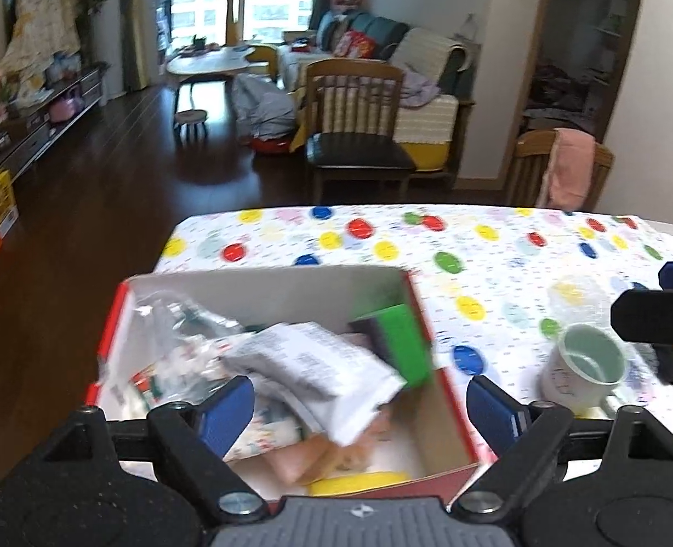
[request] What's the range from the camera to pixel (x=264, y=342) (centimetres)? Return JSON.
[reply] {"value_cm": 30.2}
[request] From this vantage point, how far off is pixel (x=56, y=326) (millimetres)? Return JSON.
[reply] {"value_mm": 1327}
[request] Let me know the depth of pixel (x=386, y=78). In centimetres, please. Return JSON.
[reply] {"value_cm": 167.4}
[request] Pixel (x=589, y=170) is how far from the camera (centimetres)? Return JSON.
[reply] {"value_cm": 111.3}
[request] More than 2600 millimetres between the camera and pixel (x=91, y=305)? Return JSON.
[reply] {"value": false}
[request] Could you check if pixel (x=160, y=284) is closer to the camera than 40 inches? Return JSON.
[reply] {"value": true}
